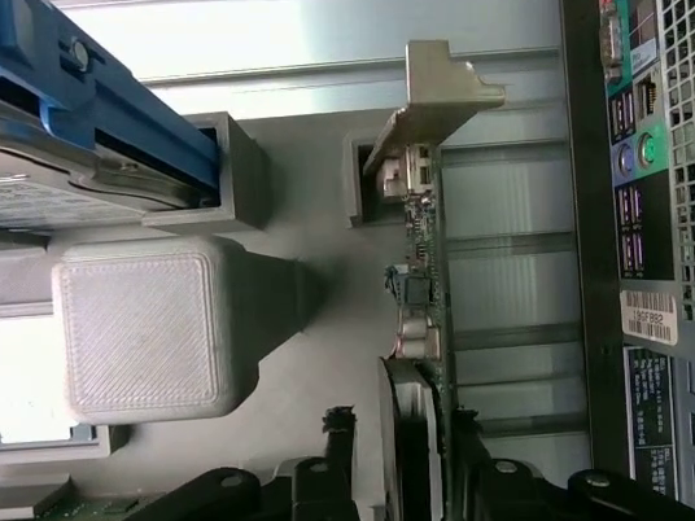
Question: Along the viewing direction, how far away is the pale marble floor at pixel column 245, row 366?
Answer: No pale marble floor in view, so I can't say.

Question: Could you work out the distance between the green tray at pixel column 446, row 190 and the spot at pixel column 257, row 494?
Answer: I'd need a view that shows the green tray, and this one doesn't.

